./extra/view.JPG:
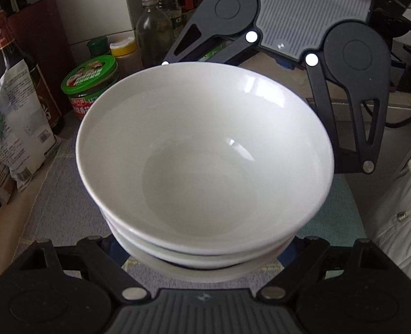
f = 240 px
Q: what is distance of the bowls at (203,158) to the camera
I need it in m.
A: 0.140 m
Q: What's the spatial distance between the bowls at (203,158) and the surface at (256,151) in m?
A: 0.031 m
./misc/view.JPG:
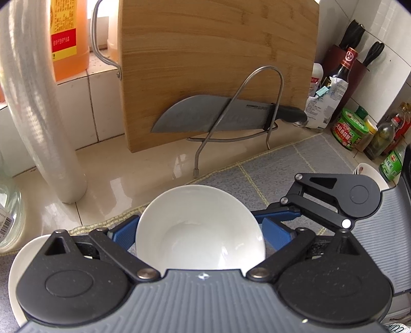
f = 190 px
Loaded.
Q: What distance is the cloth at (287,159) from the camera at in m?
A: 0.322 m
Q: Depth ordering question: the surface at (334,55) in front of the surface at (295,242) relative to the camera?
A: no
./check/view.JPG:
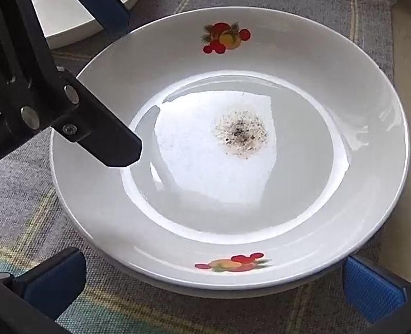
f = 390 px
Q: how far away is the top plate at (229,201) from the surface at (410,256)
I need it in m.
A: 0.103 m
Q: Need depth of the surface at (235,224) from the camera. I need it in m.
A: 0.164 m
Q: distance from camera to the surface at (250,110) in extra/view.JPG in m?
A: 0.130 m
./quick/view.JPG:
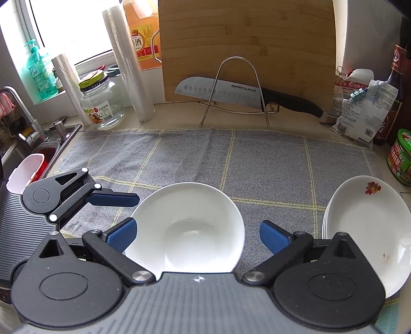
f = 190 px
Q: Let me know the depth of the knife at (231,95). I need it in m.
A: 0.341 m
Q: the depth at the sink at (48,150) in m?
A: 0.498 m
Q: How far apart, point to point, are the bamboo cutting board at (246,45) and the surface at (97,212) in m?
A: 0.405 m
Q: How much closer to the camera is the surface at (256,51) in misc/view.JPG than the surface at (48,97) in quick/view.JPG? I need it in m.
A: 0.356 m
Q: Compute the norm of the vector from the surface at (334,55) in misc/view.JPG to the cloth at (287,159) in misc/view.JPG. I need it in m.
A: 0.369 m
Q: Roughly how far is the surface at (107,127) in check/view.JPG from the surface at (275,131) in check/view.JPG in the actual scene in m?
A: 0.081 m
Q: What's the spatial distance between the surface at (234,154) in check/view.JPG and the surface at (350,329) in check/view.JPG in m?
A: 0.099 m
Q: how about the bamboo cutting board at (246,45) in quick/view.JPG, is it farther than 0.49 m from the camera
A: no
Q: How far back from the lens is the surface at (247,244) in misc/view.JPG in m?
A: 0.157 m
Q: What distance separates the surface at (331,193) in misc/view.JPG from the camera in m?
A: 0.134 m
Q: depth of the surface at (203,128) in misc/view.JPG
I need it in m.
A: 0.218 m
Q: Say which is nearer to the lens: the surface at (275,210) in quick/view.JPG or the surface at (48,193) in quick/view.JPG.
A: the surface at (48,193) in quick/view.JPG
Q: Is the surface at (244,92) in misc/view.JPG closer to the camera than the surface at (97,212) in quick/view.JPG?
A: yes
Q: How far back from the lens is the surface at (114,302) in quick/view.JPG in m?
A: 0.038 m
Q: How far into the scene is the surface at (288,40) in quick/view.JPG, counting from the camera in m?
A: 0.257 m
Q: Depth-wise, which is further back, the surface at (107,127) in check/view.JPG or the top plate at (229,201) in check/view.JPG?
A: the top plate at (229,201) in check/view.JPG
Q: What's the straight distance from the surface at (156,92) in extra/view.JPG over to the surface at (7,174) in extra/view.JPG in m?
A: 0.313 m
